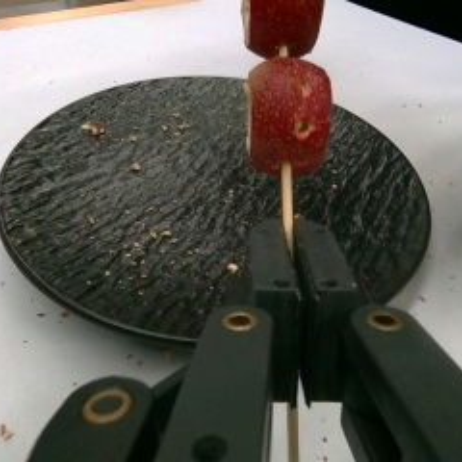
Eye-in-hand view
Confirm or deny: the slice at (287, 89) is wider than 0.81 cm. Reply YES or NO. -> YES
Tell me which of the slice at (287, 89) and the round black slate plate is more distant from the lens. Tell me briefly. -> It's the round black slate plate.
need distance the round black slate plate at (124, 237) to the slice at (287, 89)
Give it in cm. A rough figure will do. Tell me briefly. -> It's about 12 cm.
